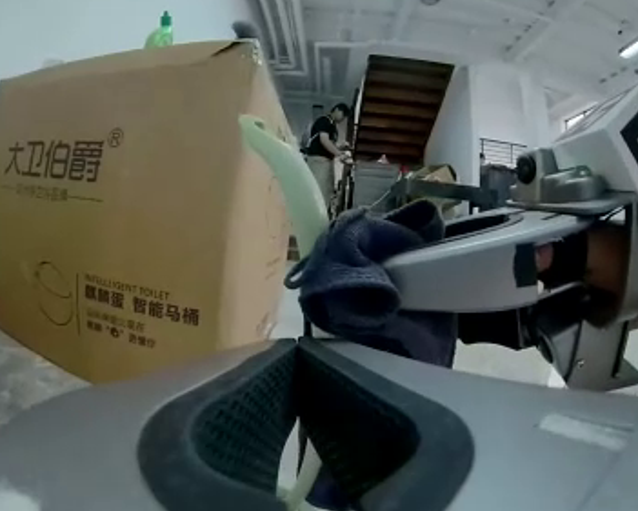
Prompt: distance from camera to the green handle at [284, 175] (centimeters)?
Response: Roughly 13.9 cm from the viewpoint.

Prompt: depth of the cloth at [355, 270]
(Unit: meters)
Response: 0.115 m, roughly.

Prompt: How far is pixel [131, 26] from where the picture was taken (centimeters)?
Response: Close to 79.1 cm.

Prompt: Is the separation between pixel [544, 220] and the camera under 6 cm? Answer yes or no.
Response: No

